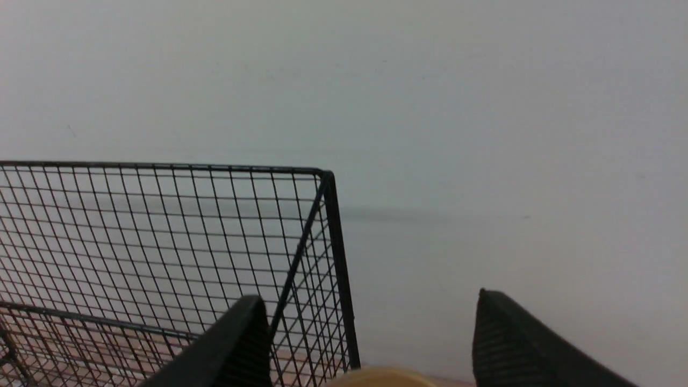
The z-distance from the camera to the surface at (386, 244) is fifteen inches.
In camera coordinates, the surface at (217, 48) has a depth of fourteen inches.
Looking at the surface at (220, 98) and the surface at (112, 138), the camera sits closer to the surface at (220, 98).
